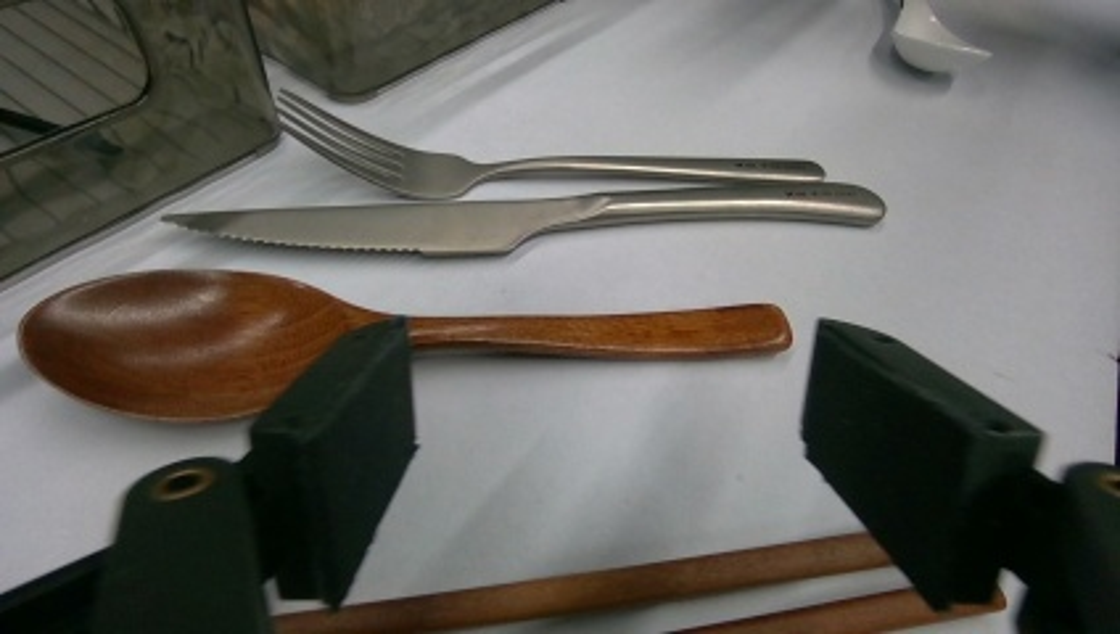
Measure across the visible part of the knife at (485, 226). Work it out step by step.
Physical size ≈ 20.9 cm
Endpoints: (240, 238), (883, 207)
Size in pixels = √((883 - 240)² + (238 - 207)²) = 644 px
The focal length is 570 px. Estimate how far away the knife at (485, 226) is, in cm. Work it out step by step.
Depth = focal length · physical size / size in pixels = 570 · 20.9 / 644 = 18.5 cm
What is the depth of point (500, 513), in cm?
12.6
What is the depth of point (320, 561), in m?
0.066
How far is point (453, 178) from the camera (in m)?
0.190
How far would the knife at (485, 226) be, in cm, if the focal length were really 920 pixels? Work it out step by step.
Depth = focal length · physical size / size in pixels = 920 · 20.9 / 644 = 29.9 cm
